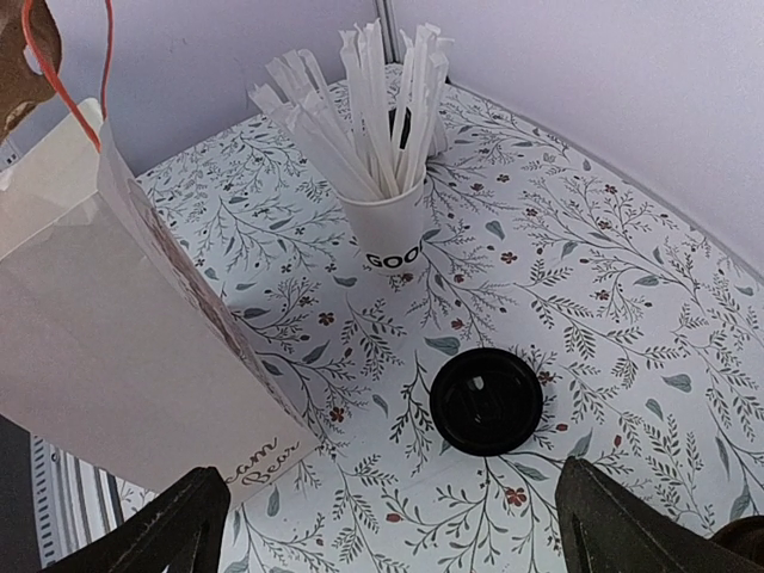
[request] left or right of the jaws: the black lid
[reply] right
[request] How far does the arm still need to advance before the fingertips are even with the black lid?
[reply] 18.3 cm
